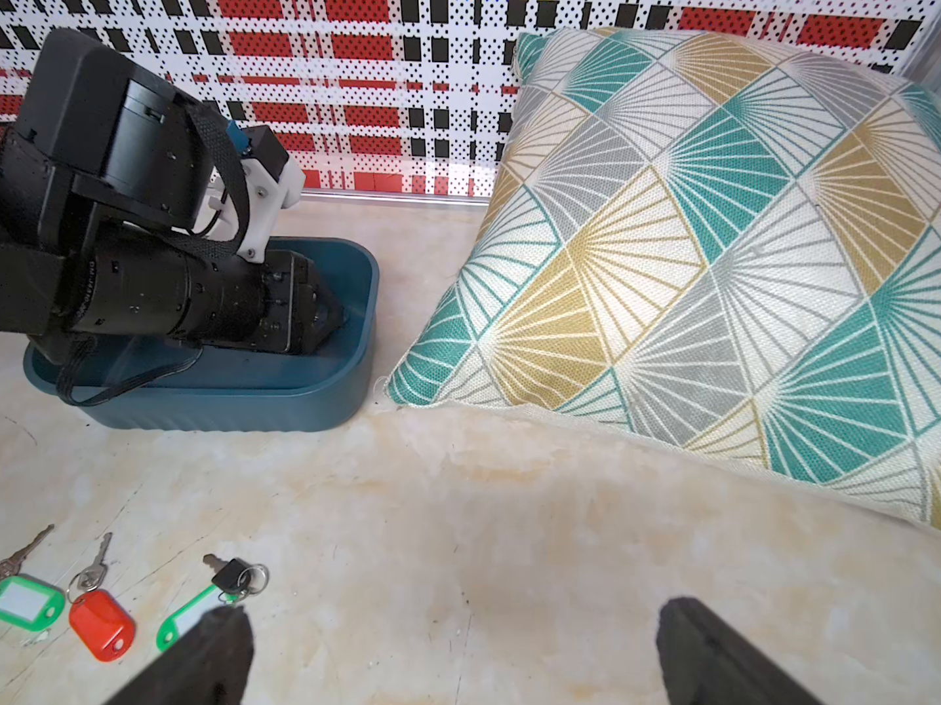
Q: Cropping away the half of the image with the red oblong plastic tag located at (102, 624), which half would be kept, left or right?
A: right
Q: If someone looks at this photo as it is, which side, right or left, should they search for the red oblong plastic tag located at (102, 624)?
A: left
